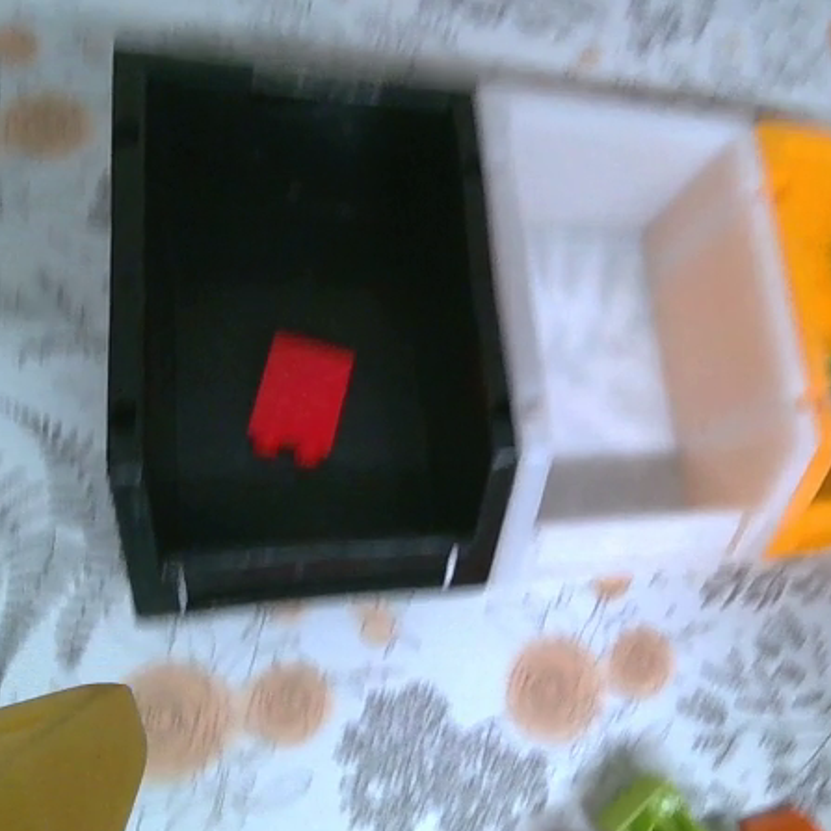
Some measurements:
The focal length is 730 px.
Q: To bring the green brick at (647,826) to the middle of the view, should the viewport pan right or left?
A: Right
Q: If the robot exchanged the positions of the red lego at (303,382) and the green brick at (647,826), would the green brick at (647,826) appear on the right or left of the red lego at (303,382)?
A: Left
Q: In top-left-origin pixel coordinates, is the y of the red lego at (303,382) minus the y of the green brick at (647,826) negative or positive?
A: Negative
